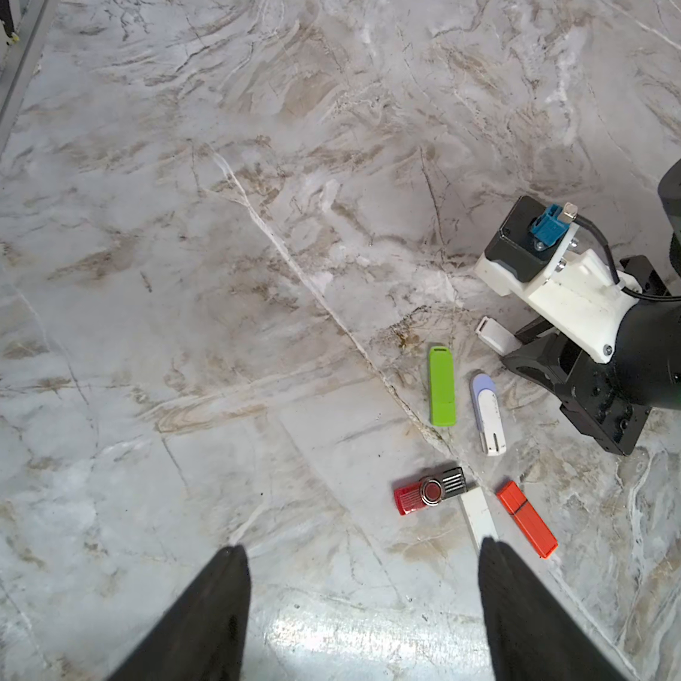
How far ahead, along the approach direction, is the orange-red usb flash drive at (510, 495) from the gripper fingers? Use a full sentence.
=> The forward distance from the fingertips along the tool axis to the orange-red usb flash drive at (510, 495) is 15.8 cm.
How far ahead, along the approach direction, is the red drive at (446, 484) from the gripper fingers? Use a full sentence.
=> The forward distance from the fingertips along the tool axis to the red drive at (446, 484) is 15.5 cm.
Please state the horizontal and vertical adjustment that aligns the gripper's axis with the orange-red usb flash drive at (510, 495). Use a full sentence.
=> Move the gripper 10.9 cm to the right and 15.0 cm down.
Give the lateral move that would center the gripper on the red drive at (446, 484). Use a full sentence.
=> The lateral move that lines the hand up with the red drive at (446, 484) is 5.9 cm to the right.
